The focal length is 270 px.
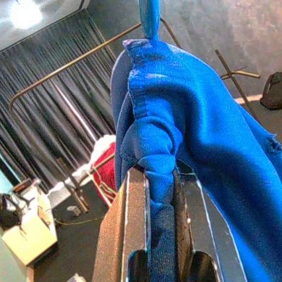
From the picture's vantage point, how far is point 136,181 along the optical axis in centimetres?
8.3

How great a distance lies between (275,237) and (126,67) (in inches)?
3.61

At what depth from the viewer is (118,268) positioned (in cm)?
6.3

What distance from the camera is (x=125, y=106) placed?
0.375 feet

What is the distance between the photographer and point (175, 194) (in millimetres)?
86

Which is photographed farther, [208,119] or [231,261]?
[208,119]

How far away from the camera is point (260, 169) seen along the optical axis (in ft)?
0.348

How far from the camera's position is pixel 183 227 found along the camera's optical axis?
0.076 m

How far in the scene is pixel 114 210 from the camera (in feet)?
0.257

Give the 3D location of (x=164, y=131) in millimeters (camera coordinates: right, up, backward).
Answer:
(9, 4, -99)

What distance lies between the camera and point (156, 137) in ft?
0.311

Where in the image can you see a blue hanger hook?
(149, 4)

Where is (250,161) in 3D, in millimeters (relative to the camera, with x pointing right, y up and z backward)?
(43, -8, -107)

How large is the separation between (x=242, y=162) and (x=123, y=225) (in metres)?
0.059

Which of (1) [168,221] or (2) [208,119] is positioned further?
(2) [208,119]

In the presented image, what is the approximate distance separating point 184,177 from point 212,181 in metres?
0.030

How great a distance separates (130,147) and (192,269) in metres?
0.049

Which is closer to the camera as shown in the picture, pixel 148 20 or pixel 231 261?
pixel 231 261
